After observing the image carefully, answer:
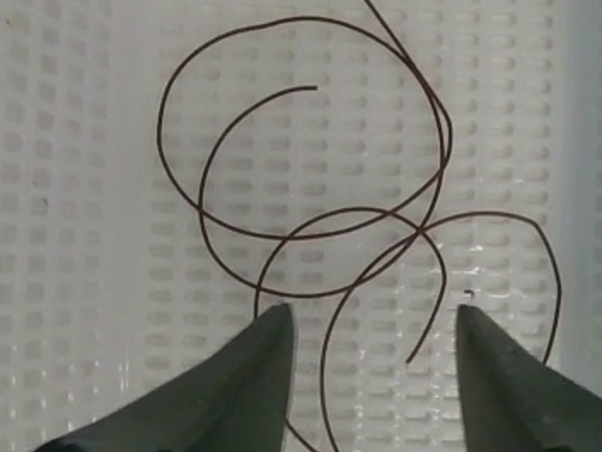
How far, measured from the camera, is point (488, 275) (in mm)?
274

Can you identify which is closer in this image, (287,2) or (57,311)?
(57,311)

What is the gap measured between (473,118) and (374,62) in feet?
0.157

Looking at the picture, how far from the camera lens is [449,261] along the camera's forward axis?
0.276 metres

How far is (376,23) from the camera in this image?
282 mm

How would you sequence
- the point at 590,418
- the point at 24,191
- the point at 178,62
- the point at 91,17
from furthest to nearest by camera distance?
the point at 178,62, the point at 91,17, the point at 24,191, the point at 590,418

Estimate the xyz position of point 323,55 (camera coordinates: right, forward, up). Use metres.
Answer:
(0.008, 0.284, 0.072)

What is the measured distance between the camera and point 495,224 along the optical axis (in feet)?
0.900

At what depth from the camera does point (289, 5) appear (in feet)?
0.938

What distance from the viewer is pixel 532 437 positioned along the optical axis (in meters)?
0.077

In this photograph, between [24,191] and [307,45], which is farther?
[307,45]

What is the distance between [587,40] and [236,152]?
152 mm

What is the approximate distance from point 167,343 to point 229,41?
12.9cm

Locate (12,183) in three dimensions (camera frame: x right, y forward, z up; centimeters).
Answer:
(-9.8, 23.6, 1.4)

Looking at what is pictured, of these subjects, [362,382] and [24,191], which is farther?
[362,382]

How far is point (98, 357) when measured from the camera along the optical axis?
0.908 feet

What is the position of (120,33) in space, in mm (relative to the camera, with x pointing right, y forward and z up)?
(-74, 282, 78)

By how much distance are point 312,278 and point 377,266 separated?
0.028m

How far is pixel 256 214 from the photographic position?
11.18 inches

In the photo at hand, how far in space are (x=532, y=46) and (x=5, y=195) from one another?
21.0 centimetres

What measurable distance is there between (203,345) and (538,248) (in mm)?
146

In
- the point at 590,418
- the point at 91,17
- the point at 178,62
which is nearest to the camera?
the point at 590,418

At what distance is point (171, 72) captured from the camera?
11.36 inches
